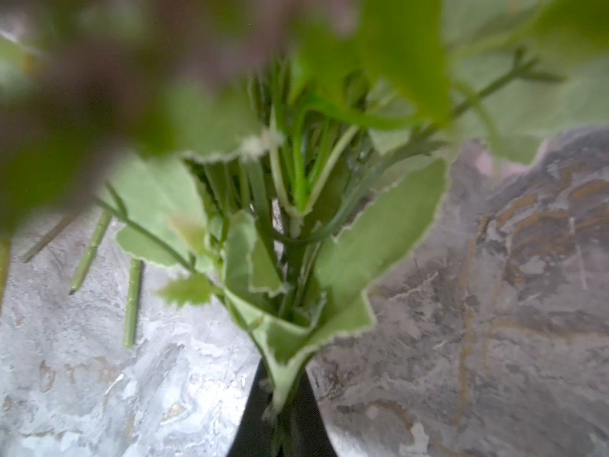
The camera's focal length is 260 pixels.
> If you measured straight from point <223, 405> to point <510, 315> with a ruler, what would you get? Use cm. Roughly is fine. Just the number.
13
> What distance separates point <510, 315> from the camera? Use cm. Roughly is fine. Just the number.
11
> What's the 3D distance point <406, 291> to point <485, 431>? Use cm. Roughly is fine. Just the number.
5
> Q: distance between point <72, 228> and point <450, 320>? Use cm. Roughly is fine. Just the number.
21
